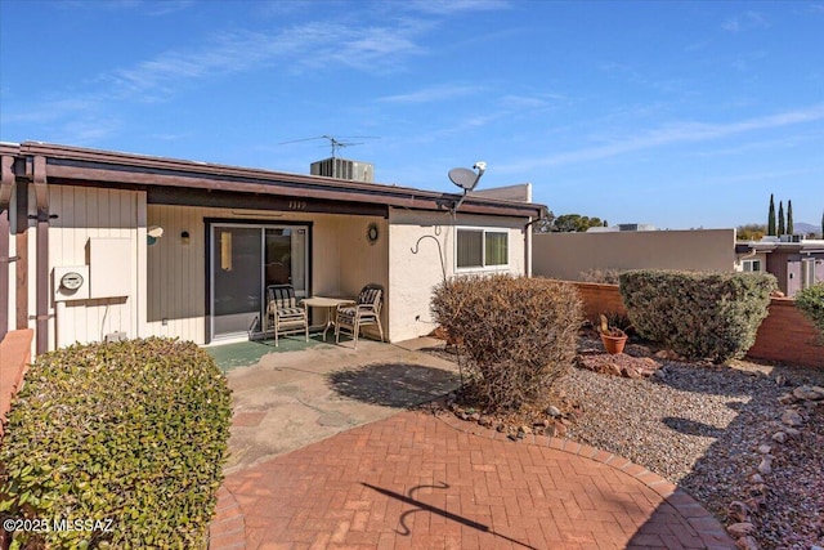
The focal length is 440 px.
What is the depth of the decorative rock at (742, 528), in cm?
312.5
